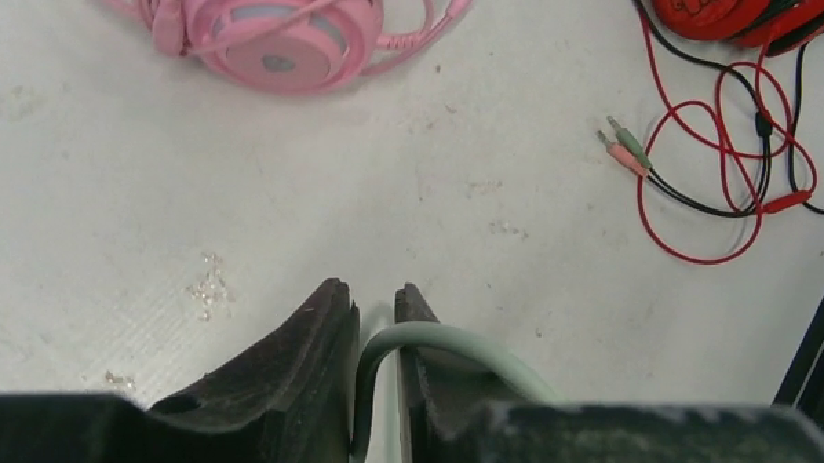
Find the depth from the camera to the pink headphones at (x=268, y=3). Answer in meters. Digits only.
0.278

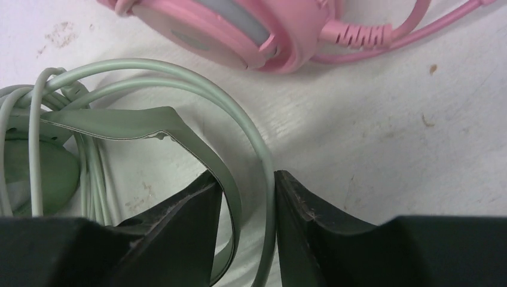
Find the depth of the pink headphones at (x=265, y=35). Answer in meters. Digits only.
0.093

